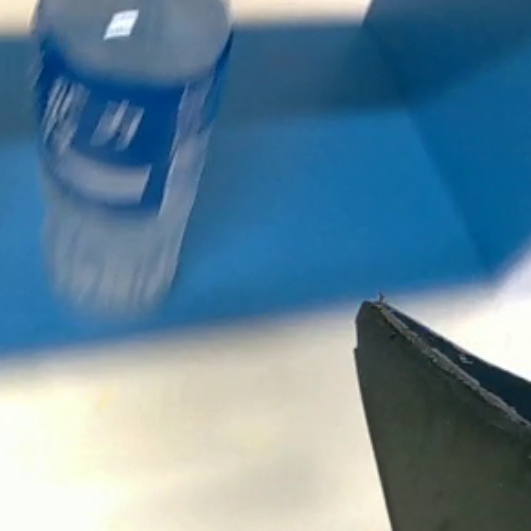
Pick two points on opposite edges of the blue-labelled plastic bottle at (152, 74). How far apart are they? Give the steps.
Actual span: about 5.8 cm
Edges: (36, 78), (221, 73)
Apparent span = sqrt((221 - 36)^2 + (78 - 73)^2) = 185 px
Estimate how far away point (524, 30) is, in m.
0.335
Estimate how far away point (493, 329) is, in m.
0.372
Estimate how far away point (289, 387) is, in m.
0.340
